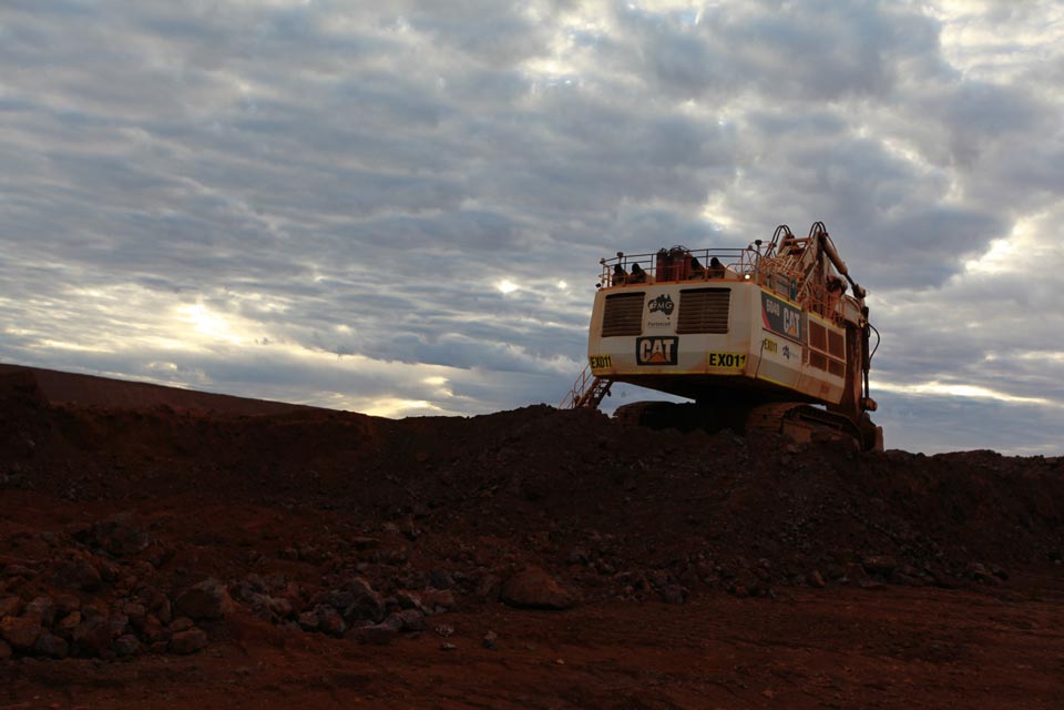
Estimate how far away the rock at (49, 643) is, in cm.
710.9
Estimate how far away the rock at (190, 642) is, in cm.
755.1
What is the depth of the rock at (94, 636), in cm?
724.4
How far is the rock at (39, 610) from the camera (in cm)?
738.7
